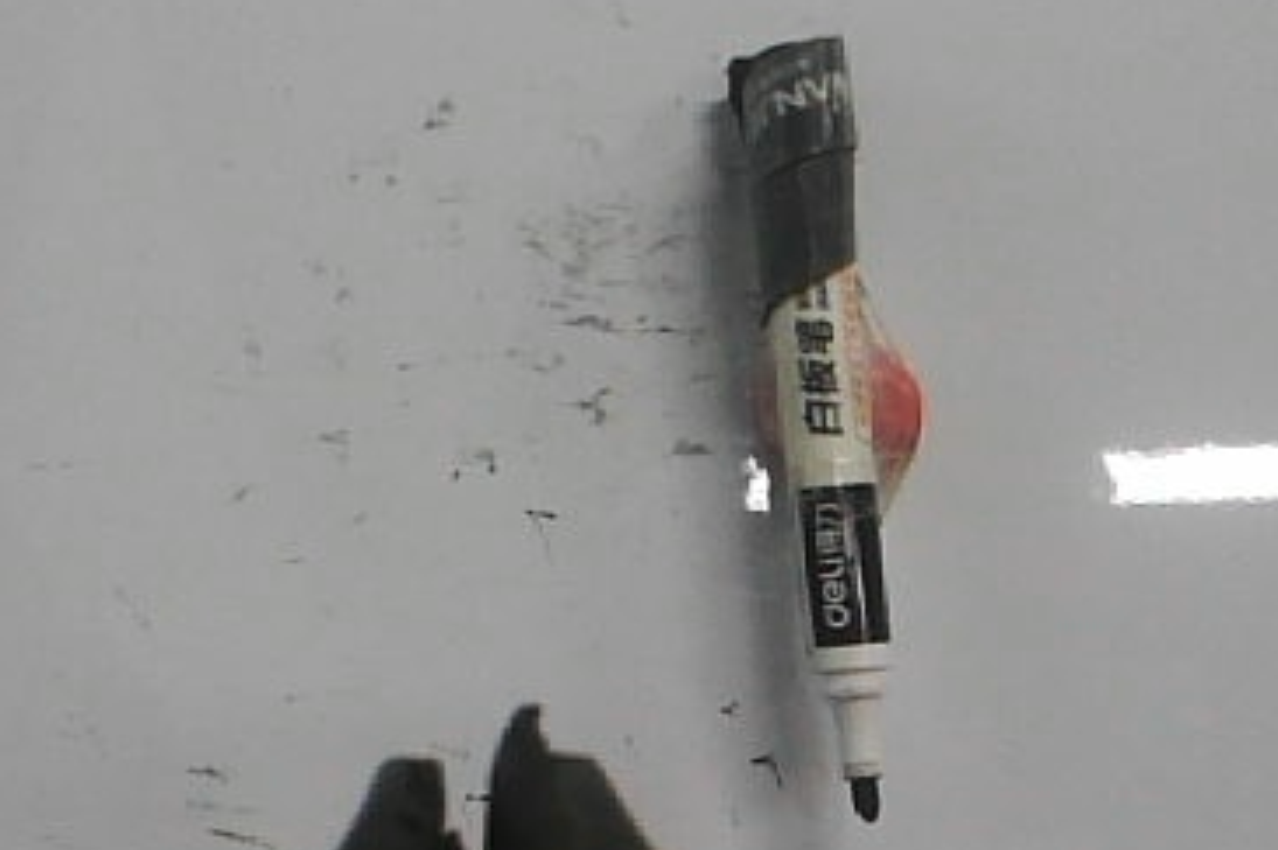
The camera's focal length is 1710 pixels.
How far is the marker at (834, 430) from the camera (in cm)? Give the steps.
Physical size ≈ 1.6 cm
Edge pixels: (777, 439), (871, 426)
Size in pixels = √((871 − 777)² + (439 − 426)²) = 95 px
Depth = focal length × physical size / size in pixels = 1710 × 1.6 / 95 = 28.8 cm
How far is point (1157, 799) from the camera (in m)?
0.314
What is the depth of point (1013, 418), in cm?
32.1
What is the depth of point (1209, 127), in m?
0.322
